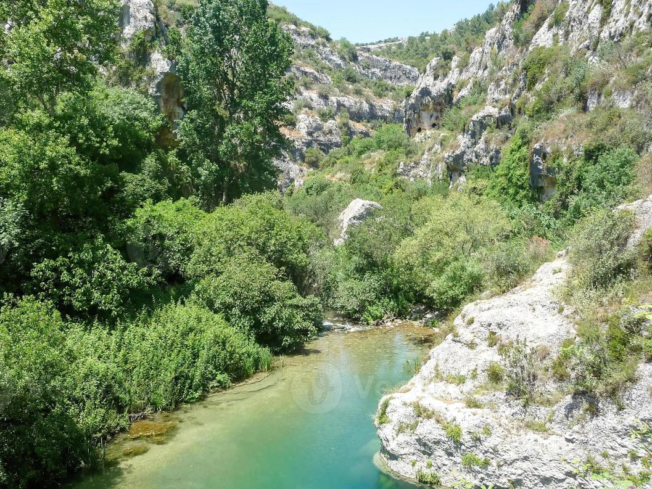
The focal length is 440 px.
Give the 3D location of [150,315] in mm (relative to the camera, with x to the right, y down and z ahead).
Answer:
(-6712, 2728, 16597)

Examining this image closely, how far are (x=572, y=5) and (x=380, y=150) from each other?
34.9 metres

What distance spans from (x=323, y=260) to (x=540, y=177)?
1357 cm

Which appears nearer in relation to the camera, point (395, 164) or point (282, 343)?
point (282, 343)

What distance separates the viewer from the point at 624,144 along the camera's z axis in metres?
21.3

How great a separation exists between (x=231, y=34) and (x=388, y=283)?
1785 centimetres

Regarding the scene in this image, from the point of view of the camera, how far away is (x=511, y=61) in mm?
41647

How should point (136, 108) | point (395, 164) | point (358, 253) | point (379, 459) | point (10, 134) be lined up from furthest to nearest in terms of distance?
point (395, 164), point (358, 253), point (136, 108), point (10, 134), point (379, 459)

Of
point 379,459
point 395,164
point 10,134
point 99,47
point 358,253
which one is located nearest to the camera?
point 379,459

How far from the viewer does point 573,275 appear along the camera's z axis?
11147mm

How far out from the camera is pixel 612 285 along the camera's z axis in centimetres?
1007

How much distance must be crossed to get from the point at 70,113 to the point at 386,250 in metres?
17.7

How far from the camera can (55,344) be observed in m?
10.6

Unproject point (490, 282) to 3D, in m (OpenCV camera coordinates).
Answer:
(6.13, 1.44, 16.83)

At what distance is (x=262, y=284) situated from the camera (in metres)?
19.3

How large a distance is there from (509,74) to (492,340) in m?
36.2

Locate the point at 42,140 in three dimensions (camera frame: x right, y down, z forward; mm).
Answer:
(-9598, -3493, 14841)

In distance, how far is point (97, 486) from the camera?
31.0ft

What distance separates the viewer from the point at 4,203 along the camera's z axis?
46.6 feet

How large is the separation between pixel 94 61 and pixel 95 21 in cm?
457

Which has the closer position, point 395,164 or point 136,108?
point 136,108

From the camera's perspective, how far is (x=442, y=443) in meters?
9.33

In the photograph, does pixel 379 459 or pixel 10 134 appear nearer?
pixel 379 459
